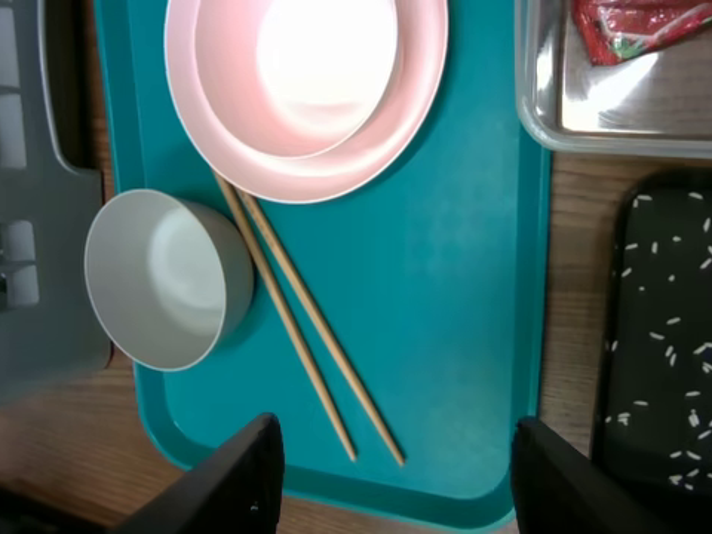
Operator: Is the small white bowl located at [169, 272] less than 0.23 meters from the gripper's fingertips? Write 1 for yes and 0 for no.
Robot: 0
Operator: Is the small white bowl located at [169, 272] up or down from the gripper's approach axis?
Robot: down
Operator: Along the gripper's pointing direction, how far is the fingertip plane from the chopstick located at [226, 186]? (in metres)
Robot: 0.249 meters
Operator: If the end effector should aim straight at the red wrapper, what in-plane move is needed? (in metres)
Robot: right 0.111 meters; up 0.080 meters
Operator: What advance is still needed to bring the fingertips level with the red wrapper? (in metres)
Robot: 0.186 meters
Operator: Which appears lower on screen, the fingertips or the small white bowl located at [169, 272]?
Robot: the fingertips
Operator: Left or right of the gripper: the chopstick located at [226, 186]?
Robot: left
